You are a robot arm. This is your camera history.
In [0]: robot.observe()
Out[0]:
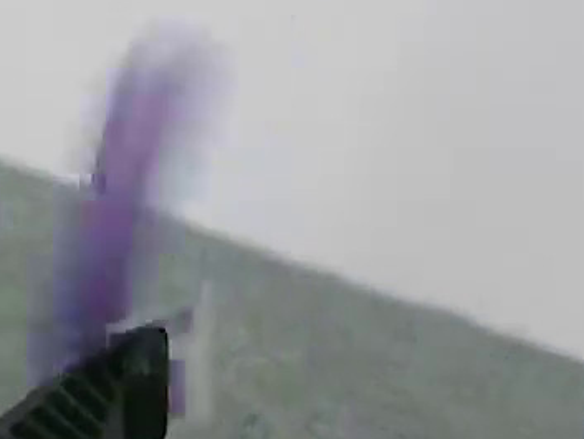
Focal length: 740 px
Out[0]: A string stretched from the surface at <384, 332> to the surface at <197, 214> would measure 17.0 cm.
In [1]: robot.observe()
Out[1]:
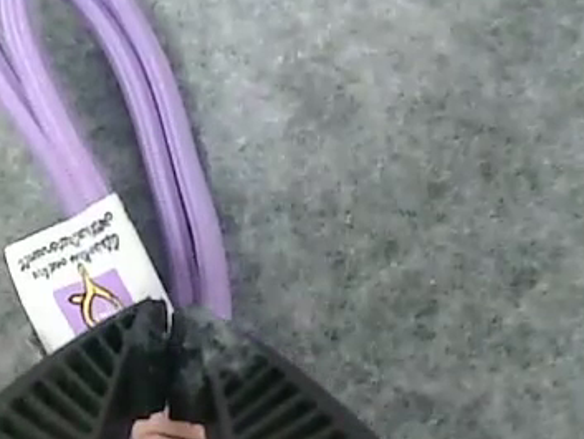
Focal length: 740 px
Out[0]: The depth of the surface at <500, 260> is 54.8 cm.
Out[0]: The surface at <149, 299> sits 49.2 cm from the camera.
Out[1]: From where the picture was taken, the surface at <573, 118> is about 14.6 cm away.
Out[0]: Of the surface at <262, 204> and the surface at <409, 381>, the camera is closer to the surface at <409, 381>.
